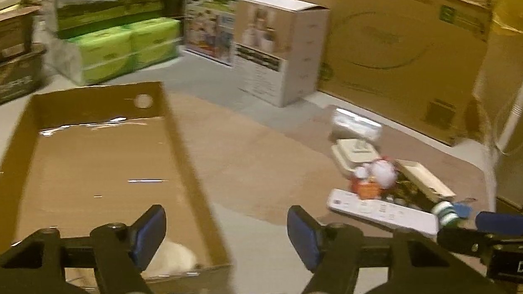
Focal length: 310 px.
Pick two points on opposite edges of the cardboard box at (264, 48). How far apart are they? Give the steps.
True span: about 17.2 cm
Edge pixels: (234, 42), (320, 59)
Apparent span = sqrt((320 - 234)^2 + (59 - 42)^2) = 88 px
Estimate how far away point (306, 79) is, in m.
0.586
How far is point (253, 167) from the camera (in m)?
0.412
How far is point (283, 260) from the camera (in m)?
0.290
